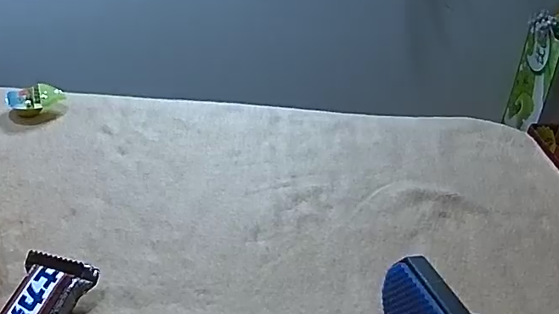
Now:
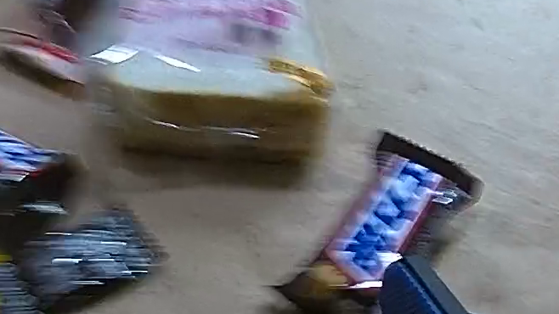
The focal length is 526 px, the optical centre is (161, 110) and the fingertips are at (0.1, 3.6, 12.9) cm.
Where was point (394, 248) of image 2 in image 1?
out of view
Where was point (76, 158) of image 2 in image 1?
out of view
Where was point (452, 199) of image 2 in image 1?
[77, 286]
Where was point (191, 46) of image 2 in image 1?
out of view
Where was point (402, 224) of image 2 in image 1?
[35, 307]
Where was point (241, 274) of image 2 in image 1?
out of view
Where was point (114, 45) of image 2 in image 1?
out of view
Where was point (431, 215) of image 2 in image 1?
[61, 298]
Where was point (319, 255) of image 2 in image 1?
out of view
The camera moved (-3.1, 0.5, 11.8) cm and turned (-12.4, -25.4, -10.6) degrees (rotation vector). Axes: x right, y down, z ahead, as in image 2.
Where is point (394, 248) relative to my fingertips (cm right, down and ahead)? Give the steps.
In image 1: out of view, so can't triangulate
Depth ≈ 13.3 cm
Right of the camera ≈ 6.5 cm
Down from the camera ≈ 3.9 cm
From the fingertips = (right, down, depth) - fingertips = (6.5, 3.9, 13.3) - (0.1, 3.6, 12.9) = (6.4, 0.3, 0.4) cm
Between the fingers? no
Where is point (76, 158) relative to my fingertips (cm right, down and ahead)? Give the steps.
In image 1: out of view, so can't triangulate
Depth ≈ 19.9 cm
Right of the camera = (x - centre x) · depth / focal length = (76 - 161) · 19.9 / 526 = -3.2 cm
Down from the camera = (y - centre y) · depth / focal length = (158 - 110) · 19.9 / 526 = 1.8 cm
From the fingertips = (right, down, depth) - fingertips = (-3.2, 1.8, 19.9) - (0.1, 3.6, 12.9) = (-3.3, -1.8, 7.0) cm
Between the fingers? no
